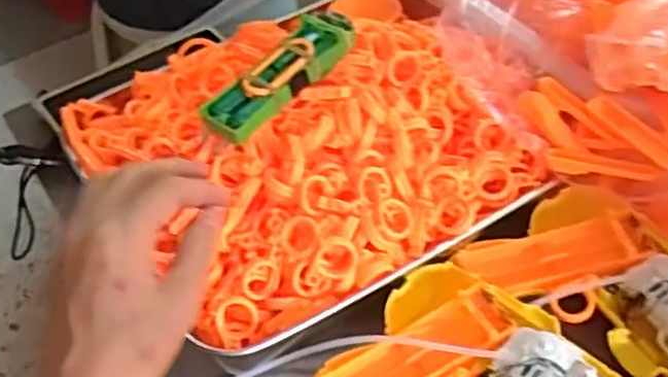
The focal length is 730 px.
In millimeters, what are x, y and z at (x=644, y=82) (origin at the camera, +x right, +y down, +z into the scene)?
(178, -60, 441)

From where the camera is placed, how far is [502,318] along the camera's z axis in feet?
1.37

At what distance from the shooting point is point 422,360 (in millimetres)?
414

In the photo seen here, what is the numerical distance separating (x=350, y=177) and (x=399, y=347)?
0.10 meters

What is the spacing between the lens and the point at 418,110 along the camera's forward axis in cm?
48.2

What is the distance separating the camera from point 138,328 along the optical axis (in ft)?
1.02

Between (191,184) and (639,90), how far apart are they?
27.2 centimetres

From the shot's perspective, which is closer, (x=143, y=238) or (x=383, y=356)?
(x=143, y=238)

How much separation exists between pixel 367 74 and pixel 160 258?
0.686 ft

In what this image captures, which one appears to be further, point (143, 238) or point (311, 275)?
point (311, 275)

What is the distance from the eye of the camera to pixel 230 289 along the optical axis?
41.8cm

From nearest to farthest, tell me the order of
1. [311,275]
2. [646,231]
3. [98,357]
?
[98,357], [311,275], [646,231]

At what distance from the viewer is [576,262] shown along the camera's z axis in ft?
1.49

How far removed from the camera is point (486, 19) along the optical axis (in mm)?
460

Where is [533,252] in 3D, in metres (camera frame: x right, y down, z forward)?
(0.124, 0.041, 0.466)

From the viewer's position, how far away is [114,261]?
1.019 feet

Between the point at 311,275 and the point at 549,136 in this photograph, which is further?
the point at 549,136

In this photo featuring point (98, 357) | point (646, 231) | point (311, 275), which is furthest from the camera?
point (646, 231)

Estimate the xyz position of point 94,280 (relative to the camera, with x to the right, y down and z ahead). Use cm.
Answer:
(-10.6, 4.1, 31.0)

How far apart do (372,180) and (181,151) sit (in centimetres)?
11.7

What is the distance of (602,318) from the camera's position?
0.43 meters

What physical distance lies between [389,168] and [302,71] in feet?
0.26

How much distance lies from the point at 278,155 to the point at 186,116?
0.210ft
